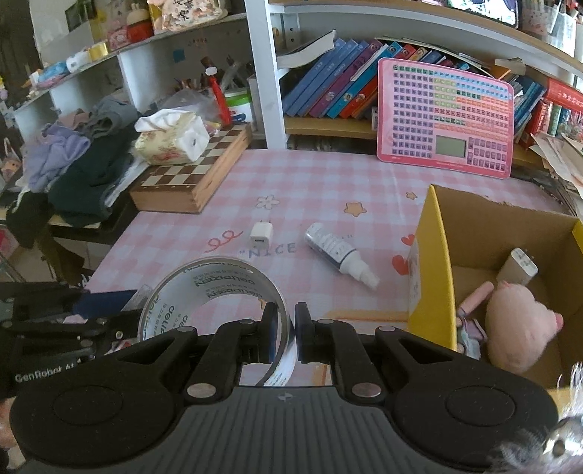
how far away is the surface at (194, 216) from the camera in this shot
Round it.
18 inches
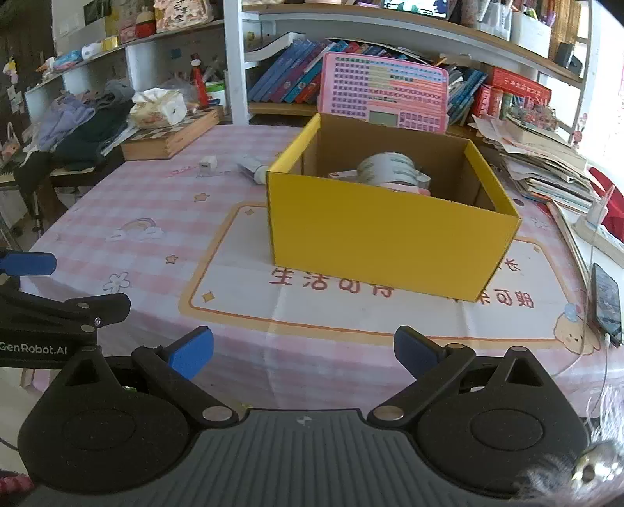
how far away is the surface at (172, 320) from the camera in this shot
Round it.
11 inches
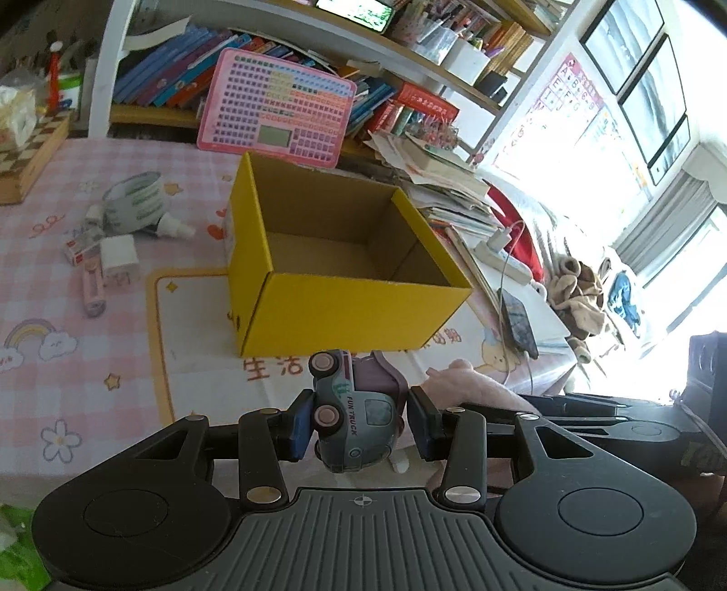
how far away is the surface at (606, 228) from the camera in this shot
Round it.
92 inches
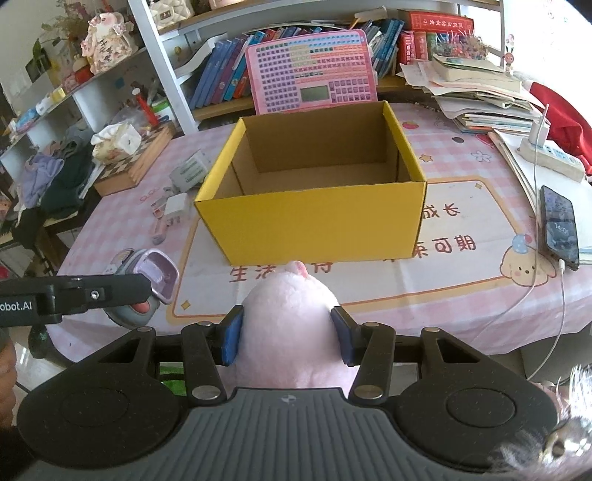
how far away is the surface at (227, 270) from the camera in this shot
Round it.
15 inches
